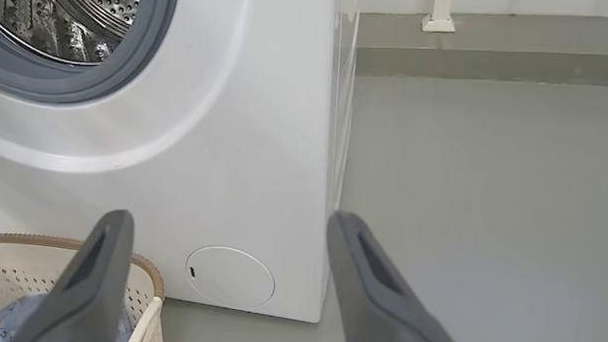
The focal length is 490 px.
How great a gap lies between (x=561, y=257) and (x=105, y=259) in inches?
29.24

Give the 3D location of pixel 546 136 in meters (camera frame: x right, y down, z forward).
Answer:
(0.425, -0.064, 0.968)

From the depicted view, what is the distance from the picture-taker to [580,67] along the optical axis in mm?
1121

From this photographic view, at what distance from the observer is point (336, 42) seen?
0.393 metres

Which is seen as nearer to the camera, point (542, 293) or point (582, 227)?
point (542, 293)

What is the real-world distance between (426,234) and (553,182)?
0.252 meters

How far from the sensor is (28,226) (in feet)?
1.875

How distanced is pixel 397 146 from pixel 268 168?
0.523 m

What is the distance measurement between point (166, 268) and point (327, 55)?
12.96 inches

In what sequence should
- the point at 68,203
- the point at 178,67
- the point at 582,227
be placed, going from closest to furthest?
the point at 178,67, the point at 68,203, the point at 582,227

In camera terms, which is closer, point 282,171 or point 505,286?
point 282,171

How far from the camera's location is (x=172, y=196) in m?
0.501

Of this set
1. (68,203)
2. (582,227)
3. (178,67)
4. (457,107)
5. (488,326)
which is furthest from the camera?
(457,107)

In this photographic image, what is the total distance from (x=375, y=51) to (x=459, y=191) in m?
0.456

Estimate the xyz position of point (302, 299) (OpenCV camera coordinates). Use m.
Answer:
(-0.004, 0.141, 0.563)

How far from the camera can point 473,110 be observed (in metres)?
1.049

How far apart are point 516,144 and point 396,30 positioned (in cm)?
42.8

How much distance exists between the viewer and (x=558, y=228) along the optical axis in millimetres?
763

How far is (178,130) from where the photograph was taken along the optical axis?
0.459 metres

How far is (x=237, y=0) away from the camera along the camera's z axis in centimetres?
38.2

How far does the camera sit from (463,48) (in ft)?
3.760

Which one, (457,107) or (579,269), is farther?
(457,107)

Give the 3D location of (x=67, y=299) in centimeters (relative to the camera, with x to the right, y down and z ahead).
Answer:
(-3.4, 1.9, 6.8)
